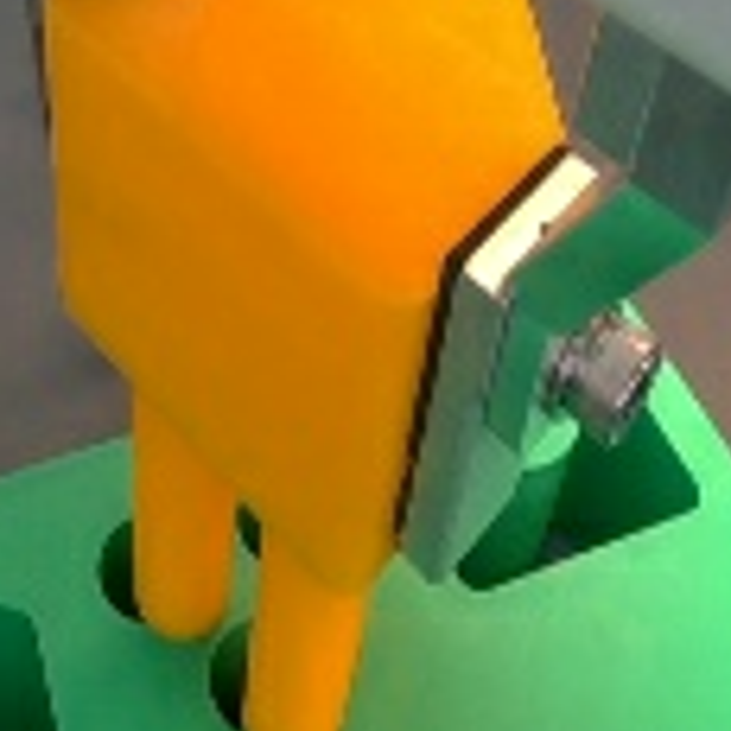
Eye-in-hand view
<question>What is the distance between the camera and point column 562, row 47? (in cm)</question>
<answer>Estimated at 43.5 centimeters.</answer>
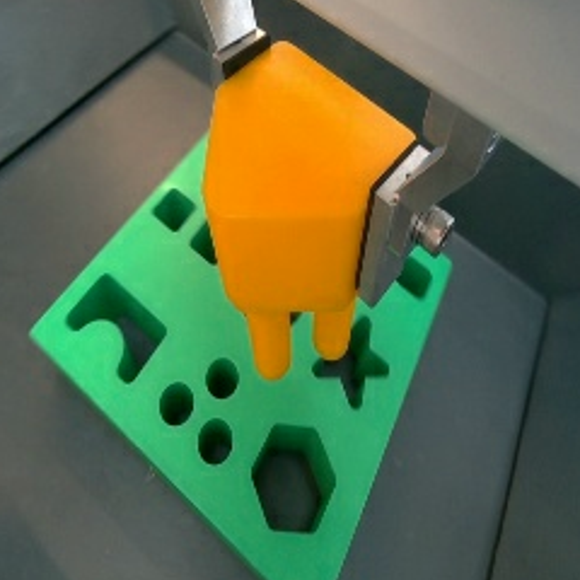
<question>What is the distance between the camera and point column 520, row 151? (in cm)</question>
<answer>Estimated at 33.7 centimeters.</answer>
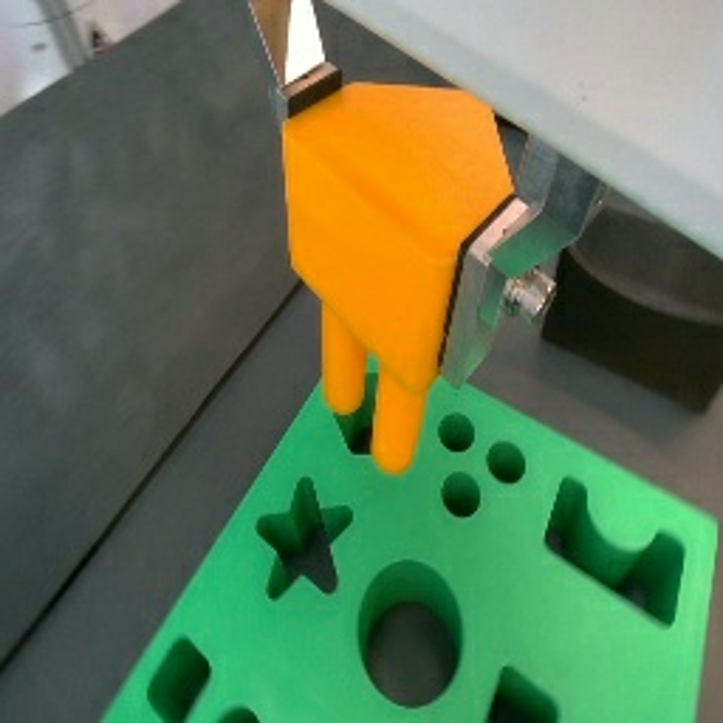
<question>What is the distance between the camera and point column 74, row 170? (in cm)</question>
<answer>Estimated at 32.7 centimeters.</answer>
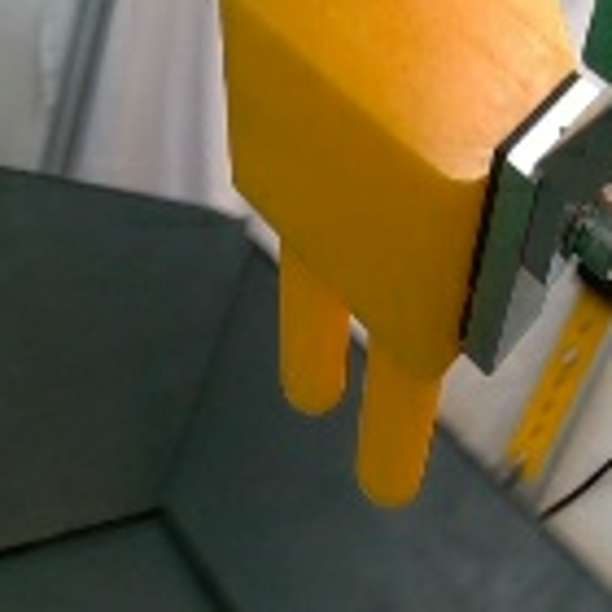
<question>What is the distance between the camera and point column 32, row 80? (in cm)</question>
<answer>Estimated at 103.5 centimeters.</answer>
